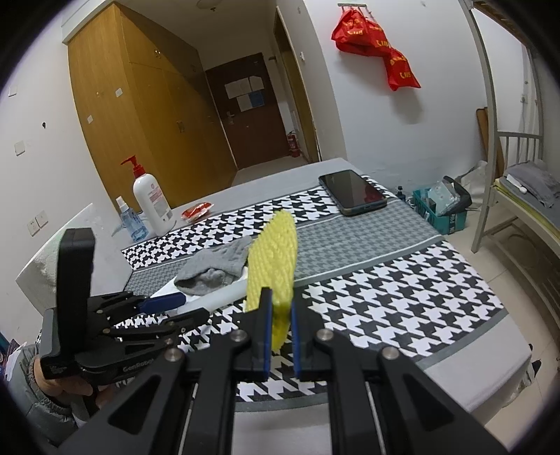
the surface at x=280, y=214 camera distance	18.8 cm
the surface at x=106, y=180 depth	128.9 cm
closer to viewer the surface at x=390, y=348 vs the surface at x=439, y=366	the surface at x=390, y=348
